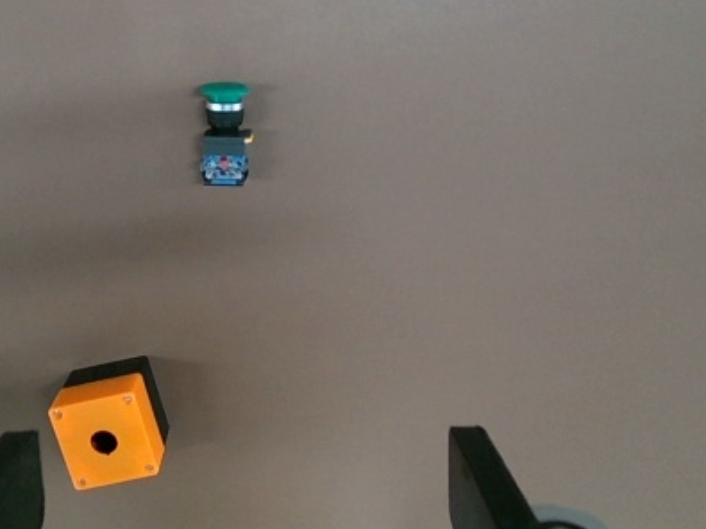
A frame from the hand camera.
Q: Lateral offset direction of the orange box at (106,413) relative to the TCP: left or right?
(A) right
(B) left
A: (B)
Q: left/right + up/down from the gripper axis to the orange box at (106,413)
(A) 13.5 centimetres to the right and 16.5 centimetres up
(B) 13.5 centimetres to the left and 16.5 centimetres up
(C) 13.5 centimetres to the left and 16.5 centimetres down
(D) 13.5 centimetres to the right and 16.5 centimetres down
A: (C)
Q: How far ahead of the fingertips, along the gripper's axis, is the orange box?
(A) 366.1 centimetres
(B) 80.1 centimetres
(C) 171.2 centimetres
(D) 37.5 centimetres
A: (D)
